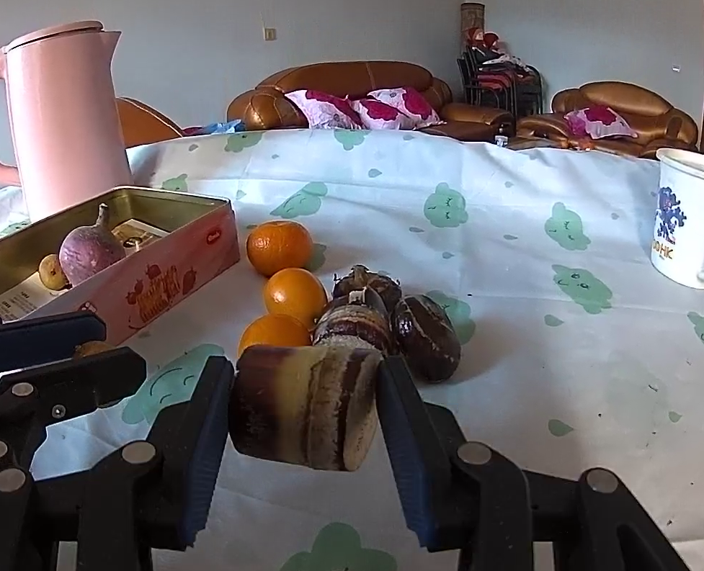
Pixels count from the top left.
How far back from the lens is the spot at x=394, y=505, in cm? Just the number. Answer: 15.5
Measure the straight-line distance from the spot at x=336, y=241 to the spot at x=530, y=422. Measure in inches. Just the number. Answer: 9.0
